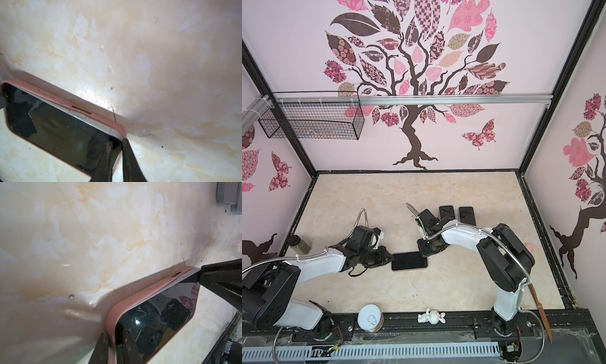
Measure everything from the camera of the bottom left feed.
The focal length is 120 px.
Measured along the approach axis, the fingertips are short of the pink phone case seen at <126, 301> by 2.0 centimetres.
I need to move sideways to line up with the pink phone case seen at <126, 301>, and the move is 1.1 centimetres to the right.
